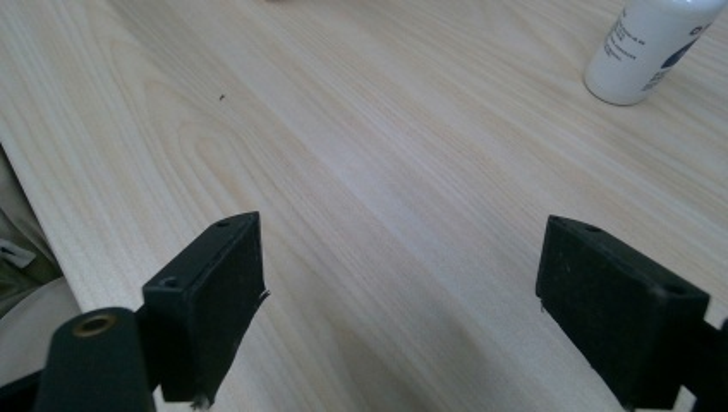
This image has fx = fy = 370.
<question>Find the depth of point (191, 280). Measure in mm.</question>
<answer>65 millimeters</answer>
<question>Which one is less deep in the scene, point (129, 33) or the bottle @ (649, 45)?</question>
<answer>The bottle @ (649, 45)</answer>
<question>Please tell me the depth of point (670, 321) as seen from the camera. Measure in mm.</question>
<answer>61 millimeters</answer>
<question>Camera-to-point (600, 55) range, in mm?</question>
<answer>175 millimeters</answer>
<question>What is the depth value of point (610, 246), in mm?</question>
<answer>74 millimeters</answer>
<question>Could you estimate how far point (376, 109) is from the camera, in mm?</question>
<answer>181 millimeters</answer>
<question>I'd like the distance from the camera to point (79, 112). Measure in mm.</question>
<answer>183 millimeters</answer>
